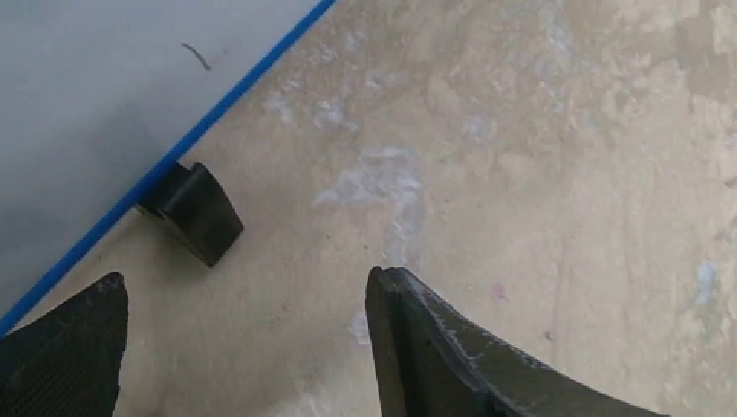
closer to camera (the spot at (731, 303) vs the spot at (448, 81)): The spot at (448, 81)
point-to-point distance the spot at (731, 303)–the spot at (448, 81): 0.130 m
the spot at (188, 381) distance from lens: 0.164 m
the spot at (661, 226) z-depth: 0.229 m
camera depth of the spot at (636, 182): 0.225 m
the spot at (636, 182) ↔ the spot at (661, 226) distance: 0.018 m
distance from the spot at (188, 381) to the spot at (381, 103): 0.092 m
